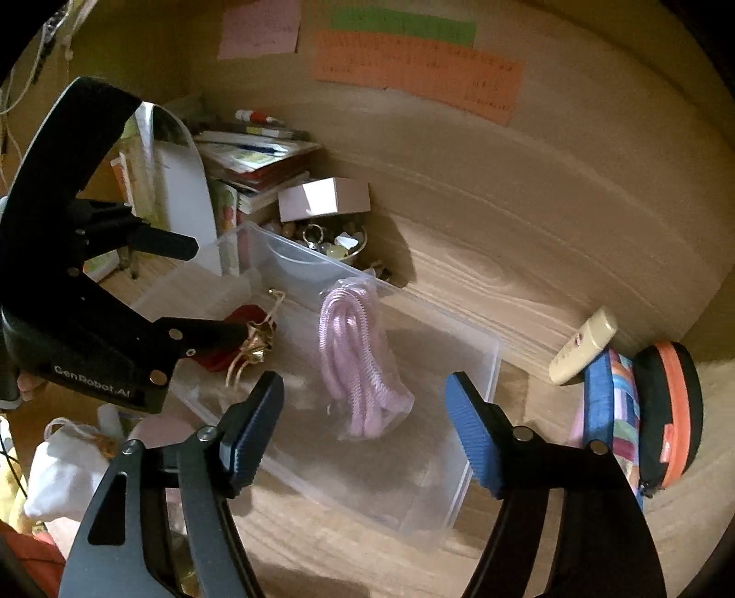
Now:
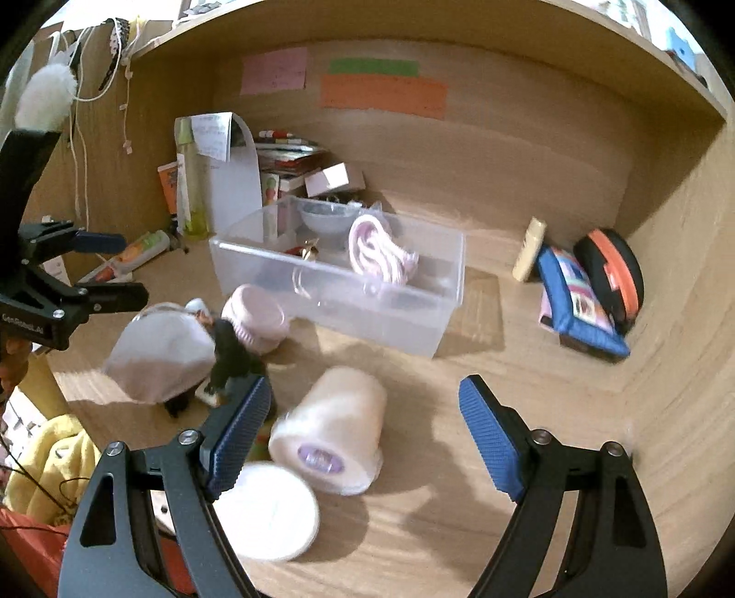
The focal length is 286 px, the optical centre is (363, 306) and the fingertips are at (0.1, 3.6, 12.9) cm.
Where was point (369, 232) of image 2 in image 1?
[347, 320]
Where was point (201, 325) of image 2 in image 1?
[103, 459]
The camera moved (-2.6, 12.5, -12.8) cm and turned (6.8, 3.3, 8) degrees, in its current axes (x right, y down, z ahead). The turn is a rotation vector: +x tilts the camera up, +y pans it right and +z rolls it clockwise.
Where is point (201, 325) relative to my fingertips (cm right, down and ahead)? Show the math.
Same point in image 1: (103, 459)
Lens distortion: too large to triangulate
Estimated depth ≈ 21.6 cm
Right of the camera ≈ -13.8 cm
Down from the camera ≈ 1.7 cm
From the fingertips = (right, down, depth) - fingertips = (-13.8, 1.7, 21.6) - (0.1, 3.6, 12.9) = (-13.9, -1.9, 8.7) cm
Is that point where the fingertips would close? no
